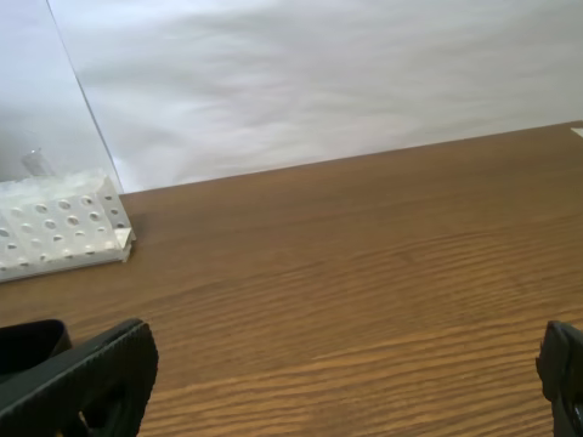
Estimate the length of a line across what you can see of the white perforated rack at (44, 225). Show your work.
Real size ≈ 10.7 cm
Edge pixels: (31, 178), (48, 272)
Apparent size = √((48 - 31)² + (272 - 178)²) = 96 px
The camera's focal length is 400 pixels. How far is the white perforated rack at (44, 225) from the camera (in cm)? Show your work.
Depth = focal length · real size / apparent size = 400 · 10.7 / 96 = 44.6 cm
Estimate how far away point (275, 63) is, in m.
0.557
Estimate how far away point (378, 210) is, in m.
0.502
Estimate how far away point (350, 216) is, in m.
0.493
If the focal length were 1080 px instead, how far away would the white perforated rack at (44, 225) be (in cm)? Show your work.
Depth = focal length · real size / apparent size = 1080 · 10.7 / 96 = 120.4 cm
